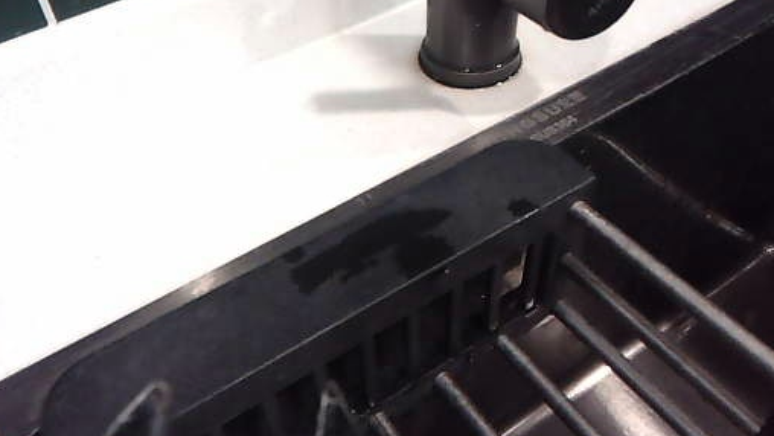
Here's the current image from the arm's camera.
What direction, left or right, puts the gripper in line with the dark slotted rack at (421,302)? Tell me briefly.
To reach the dark slotted rack at (421,302), the hand has to go right.
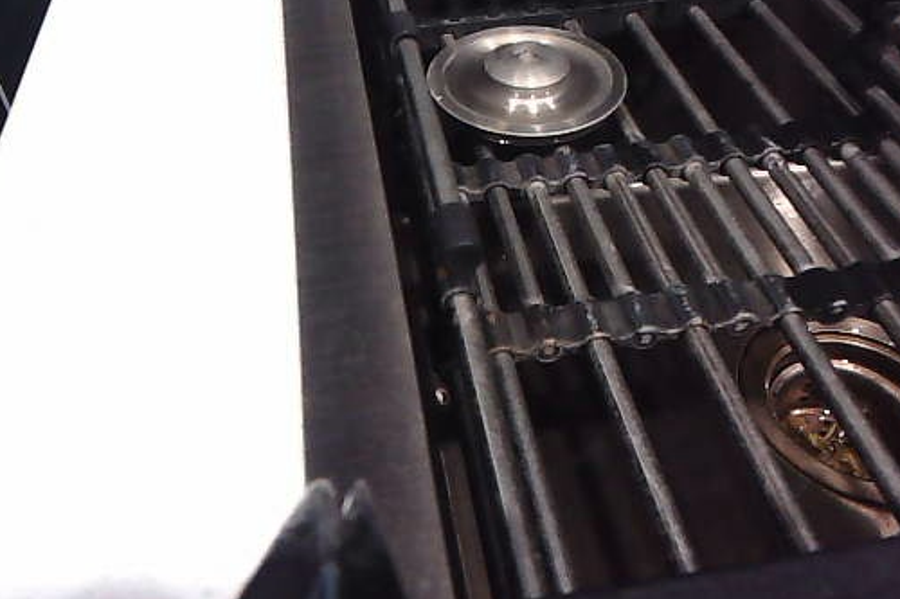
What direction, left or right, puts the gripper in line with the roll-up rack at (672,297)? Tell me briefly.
To reach the roll-up rack at (672,297), the hand has to go right.
